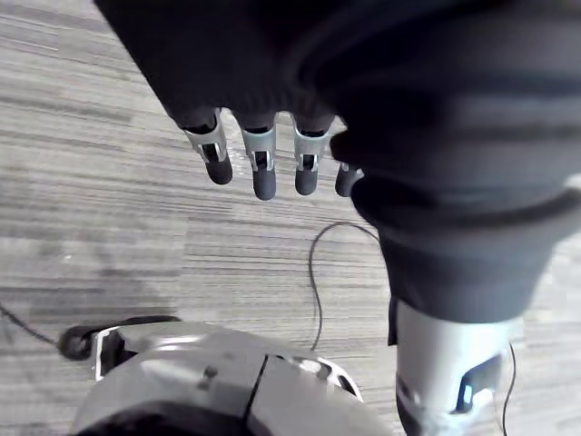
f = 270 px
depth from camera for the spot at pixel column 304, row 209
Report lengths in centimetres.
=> approximately 63.3 cm
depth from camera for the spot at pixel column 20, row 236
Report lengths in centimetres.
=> approximately 46.8 cm
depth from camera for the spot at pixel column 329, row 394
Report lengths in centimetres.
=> approximately 16.5 cm
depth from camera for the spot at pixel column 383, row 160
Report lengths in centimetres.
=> approximately 6.0 cm
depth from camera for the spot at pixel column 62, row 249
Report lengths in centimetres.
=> approximately 48.4 cm
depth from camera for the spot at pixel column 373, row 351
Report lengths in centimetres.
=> approximately 64.3 cm
